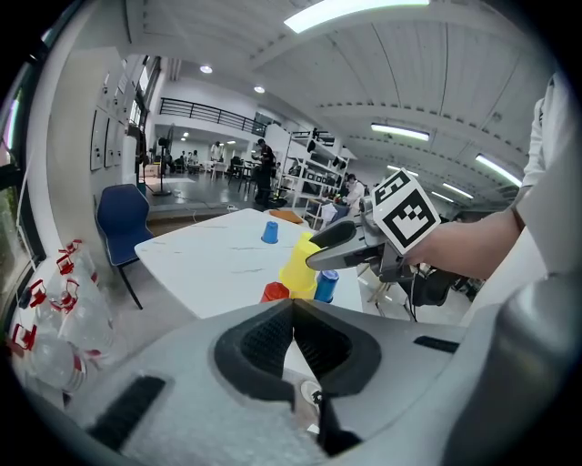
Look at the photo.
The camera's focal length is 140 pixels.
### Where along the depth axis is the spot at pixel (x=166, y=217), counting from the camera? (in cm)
158.0

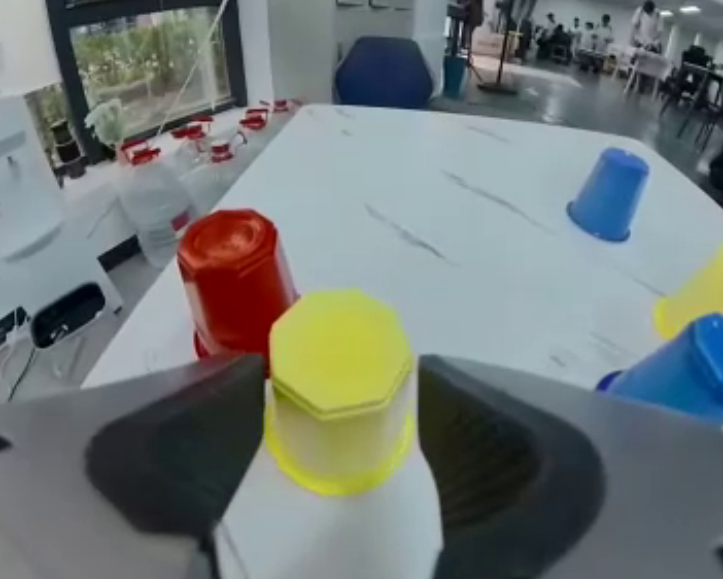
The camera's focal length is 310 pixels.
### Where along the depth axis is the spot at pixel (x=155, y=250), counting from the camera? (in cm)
113.1

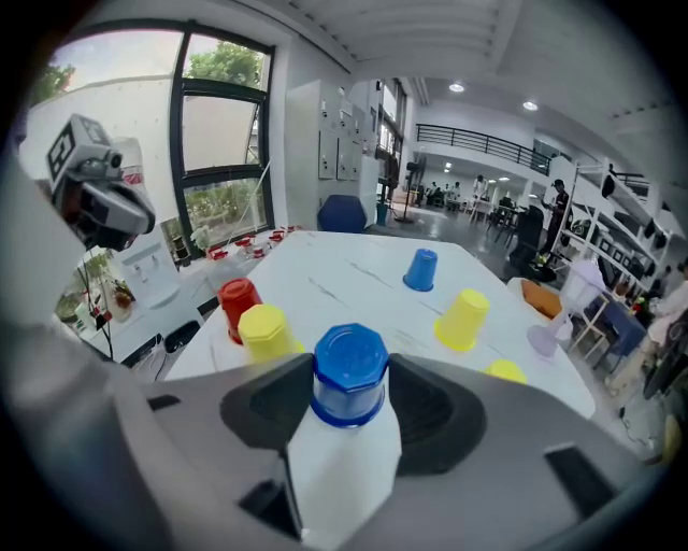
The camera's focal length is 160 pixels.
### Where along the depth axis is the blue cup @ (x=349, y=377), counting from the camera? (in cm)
9.4

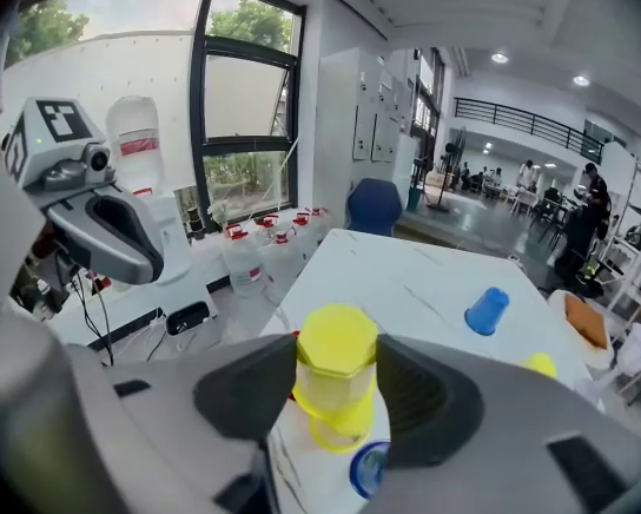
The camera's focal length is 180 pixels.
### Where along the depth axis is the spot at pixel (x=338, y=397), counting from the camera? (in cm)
11.0

